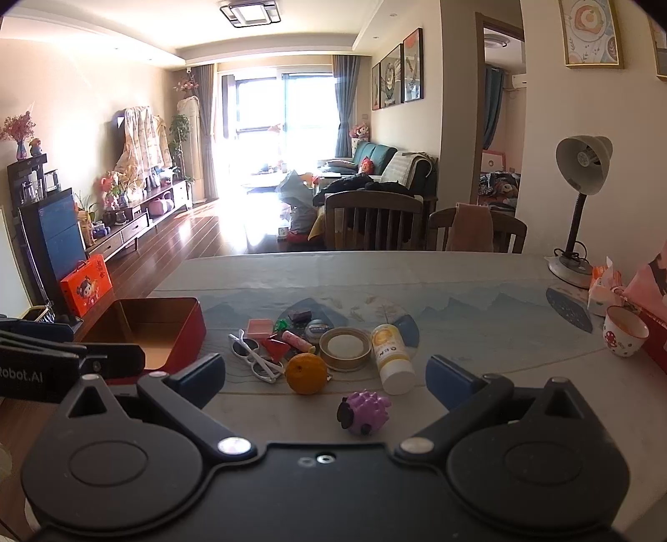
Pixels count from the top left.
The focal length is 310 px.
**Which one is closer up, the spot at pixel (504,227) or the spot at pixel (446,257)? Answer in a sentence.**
I'd say the spot at pixel (446,257).

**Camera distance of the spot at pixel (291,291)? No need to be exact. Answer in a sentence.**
The camera is 63 cm from the spot at pixel (291,291).

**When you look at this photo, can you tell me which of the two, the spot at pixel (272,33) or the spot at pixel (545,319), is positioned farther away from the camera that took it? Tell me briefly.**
the spot at pixel (272,33)

